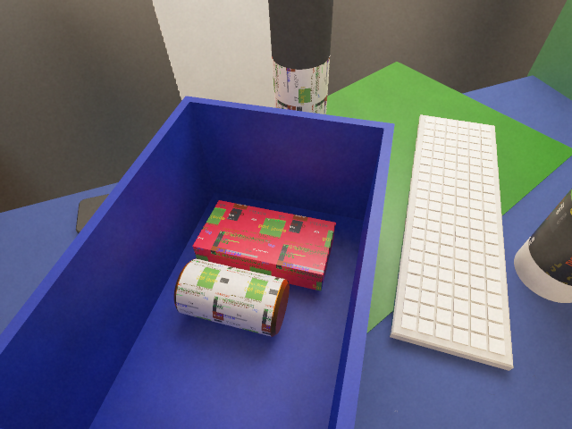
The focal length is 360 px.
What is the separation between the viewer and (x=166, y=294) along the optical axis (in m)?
0.465

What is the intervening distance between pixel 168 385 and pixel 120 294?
0.115 meters

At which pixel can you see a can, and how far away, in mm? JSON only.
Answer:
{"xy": [232, 297], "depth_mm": 391}

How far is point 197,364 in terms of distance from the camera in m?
0.408

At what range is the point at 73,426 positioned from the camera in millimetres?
347

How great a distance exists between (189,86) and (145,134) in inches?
15.48

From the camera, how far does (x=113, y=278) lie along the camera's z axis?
365 mm

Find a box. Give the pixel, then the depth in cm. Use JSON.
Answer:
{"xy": [267, 243], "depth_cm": 46.0}

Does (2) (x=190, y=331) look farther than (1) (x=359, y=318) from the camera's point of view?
Yes

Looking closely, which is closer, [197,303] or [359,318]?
[359,318]

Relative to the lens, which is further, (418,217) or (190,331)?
(418,217)

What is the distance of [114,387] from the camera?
39.6 cm

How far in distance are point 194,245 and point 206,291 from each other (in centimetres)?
8.3

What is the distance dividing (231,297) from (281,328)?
8.3 cm

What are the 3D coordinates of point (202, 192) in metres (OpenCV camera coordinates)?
(-0.124, -0.032, 0.531)

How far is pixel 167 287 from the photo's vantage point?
471 mm

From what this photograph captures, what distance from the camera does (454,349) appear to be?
0.399m

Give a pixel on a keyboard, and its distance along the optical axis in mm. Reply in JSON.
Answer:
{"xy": [454, 247], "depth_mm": 483}

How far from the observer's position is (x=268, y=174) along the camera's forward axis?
510 mm

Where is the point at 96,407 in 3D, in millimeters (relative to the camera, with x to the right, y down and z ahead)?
(-200, 202, 376)
